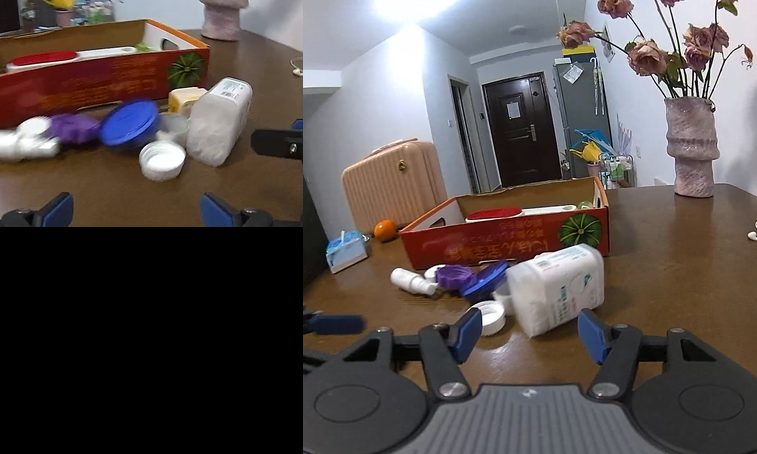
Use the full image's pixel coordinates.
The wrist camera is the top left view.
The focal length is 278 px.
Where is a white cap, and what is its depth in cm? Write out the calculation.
Pixel: (163, 160)
Opposite edges: (139, 160), (184, 160)
Apparent span = 184 − 139 = 45 px
True span ≈ 4.2 cm
Depth = focal length × true span / apparent span = 278 × 4.2 / 45 = 25.9 cm
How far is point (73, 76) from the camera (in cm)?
31.8
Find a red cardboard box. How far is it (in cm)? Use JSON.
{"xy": [87, 82], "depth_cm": 32.9}
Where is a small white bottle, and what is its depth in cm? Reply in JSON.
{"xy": [7, 144], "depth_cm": 25.4}
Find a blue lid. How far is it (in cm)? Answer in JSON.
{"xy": [130, 126], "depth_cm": 27.7}
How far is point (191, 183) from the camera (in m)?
0.248
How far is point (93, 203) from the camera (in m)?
0.225
